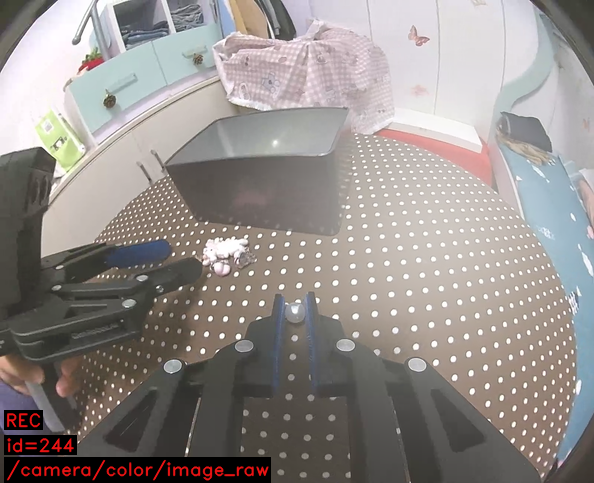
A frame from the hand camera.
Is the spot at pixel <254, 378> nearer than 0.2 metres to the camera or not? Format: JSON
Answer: {"answer": true}
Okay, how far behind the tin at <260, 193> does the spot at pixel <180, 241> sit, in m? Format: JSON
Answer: {"answer_m": 0.042}
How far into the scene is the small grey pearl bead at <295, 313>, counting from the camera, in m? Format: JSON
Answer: {"answer_m": 0.128}
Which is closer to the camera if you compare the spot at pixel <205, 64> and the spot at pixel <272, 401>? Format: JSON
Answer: {"answer": "spot at pixel <272, 401>"}
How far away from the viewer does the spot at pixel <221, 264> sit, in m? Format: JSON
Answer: {"answer_m": 0.161}
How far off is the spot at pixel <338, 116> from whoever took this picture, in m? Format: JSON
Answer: {"answer_m": 0.168}
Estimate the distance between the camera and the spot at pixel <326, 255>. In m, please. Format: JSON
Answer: {"answer_m": 0.161}
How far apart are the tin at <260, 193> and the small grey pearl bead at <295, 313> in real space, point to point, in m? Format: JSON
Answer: {"answer_m": 0.085}
